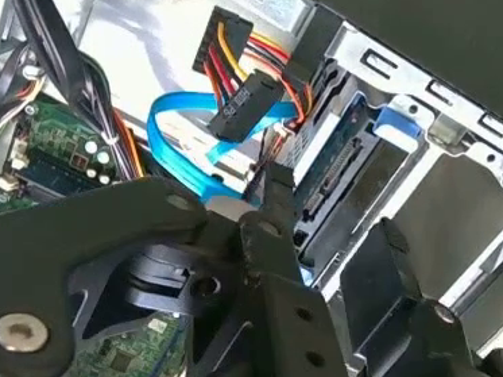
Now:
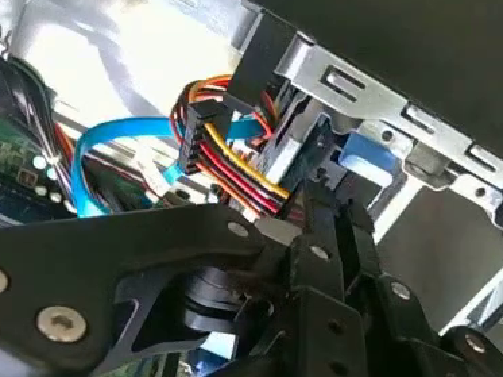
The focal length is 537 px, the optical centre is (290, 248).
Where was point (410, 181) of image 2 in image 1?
[432, 149]
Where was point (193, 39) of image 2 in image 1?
hidden
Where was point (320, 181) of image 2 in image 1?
[355, 150]
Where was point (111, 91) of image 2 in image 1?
[155, 81]
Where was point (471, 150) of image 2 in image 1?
[483, 120]
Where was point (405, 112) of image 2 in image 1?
[429, 88]
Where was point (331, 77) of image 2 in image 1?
[369, 58]
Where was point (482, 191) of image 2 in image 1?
[492, 157]
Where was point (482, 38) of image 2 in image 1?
[492, 26]
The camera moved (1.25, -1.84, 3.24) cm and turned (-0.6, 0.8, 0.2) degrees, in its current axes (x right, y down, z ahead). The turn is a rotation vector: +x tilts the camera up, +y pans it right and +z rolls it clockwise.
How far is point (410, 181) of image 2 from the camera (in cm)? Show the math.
In image 1: (432, 149)
Lens distortion: small
With the camera's turn undone = (432, 149) rotated by (0.6, -0.8, -0.2) degrees = (424, 143)
Shift in y = 143 - 181 = -38 px
Pixels from centre = 143 - 248 = -105 px
Depth = (focal length * move down - pixels from centre * move ahead) / shift = (537 * (-1.84) - (-105) * 3.24) / (-38) = (-988.08 - (-340.2)) / (-38) = -647.88 / (-38) = 17.0 cm
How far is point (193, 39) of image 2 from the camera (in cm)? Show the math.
In image 1: hidden, so can't triangulate
Depth ~ 29.5 cm
